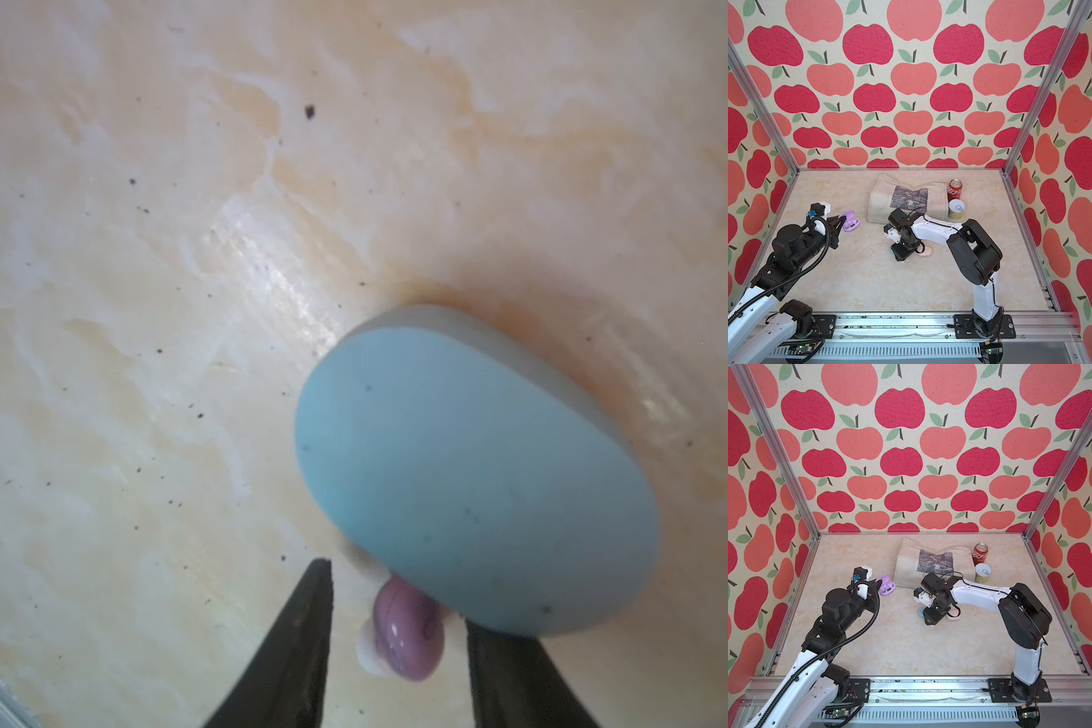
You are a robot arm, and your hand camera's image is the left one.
**What distance is pixel (651, 636) from the camera at? Answer in cm. No need to be exact. Write numbers in words.**
Nine centimetres

**Is the lilac earbud located at (405, 634) more remote from the camera than the closed blue case located at (475, 473)?**
Yep

**Need the closer of pixel (176, 139) and pixel (650, 23) to the camera.**
Pixel (650, 23)

**Does pixel (587, 254) appear deeper in the image than pixel (30, 37)?**
Nope

**I'm wondering how far pixel (704, 113) is from the lilac earbud located at (405, 634). Answer in cm. No need to be exact. Write numbers in words.**
Eleven centimetres

